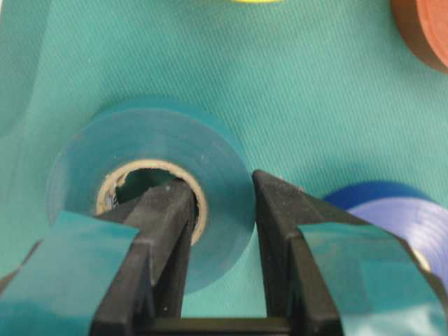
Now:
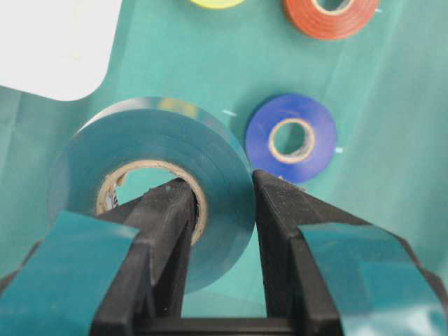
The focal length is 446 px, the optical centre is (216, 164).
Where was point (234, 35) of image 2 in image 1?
[281, 60]
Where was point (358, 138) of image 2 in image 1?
out of view
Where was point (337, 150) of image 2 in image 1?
out of view
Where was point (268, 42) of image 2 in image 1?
[352, 78]
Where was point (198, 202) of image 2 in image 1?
moved
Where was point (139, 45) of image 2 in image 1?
[67, 76]
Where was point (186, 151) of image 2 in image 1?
moved
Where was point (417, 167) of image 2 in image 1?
out of view
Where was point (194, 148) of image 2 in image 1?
moved
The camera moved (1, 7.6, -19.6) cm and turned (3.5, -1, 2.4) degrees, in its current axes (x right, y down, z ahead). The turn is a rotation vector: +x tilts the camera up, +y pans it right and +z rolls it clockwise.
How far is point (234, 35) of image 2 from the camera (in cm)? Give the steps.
Same point in image 1: (281, 60)
Lens distortion: small
Corrected for the turn = (281, 60) rotated by (-3.5, 1, -2.4) degrees = (284, 85)
Disparity in x = 284 - 234 = 50 px
Pixels from centre = 284 - 216 = 68 px
Depth = (focal length * move right - pixels from centre * move ahead) / disparity = (446 * 1 - 68 * (-19.6)) / 50 = (446 - (-1332.8)) / 50 = 1778.8 / 50 = 35.6 cm
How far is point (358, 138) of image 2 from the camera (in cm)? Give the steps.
Same point in image 1: out of view, so can't triangulate
Estimated depth ≈ 39.1 cm
